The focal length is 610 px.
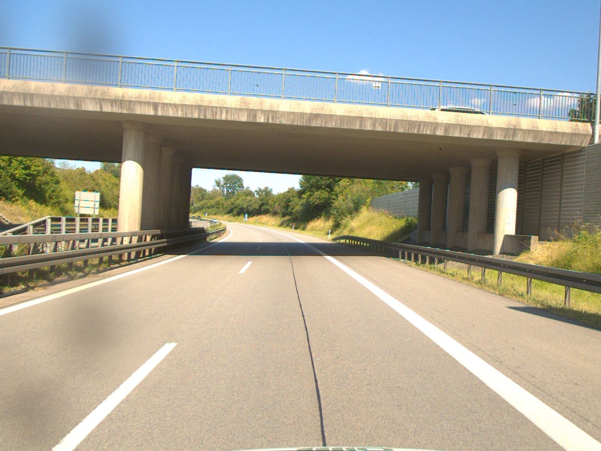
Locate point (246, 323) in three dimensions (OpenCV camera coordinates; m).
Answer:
(-0.87, 1.49, 9.77)

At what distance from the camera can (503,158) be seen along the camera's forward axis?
26.9m

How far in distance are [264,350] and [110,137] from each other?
82.0 feet

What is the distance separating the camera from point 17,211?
54.9 meters

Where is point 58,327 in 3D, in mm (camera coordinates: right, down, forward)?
(-3683, 1476, 9329)

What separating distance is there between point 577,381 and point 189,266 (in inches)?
724

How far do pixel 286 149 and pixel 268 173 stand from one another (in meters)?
12.7

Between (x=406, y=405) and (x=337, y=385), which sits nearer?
(x=406, y=405)

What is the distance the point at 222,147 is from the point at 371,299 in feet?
66.6

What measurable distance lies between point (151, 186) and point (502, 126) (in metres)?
16.3

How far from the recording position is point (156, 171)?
29.5 metres

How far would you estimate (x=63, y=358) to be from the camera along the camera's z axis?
7.14 m

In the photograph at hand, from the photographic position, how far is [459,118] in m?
24.2

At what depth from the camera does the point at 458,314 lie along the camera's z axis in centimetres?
1071

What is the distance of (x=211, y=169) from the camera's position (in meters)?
43.5

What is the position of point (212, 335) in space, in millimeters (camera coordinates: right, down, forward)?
(-1229, 1460, 8493)

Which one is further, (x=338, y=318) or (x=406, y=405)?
(x=338, y=318)

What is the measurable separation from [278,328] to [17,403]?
4296 mm

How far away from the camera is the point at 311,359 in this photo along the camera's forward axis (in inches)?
278

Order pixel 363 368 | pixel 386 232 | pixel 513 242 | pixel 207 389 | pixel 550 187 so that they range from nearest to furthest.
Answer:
pixel 207 389 → pixel 363 368 → pixel 513 242 → pixel 550 187 → pixel 386 232

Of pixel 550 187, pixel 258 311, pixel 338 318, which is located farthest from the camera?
pixel 550 187

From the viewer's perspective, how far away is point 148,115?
77.8 feet

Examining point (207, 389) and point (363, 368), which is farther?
point (363, 368)
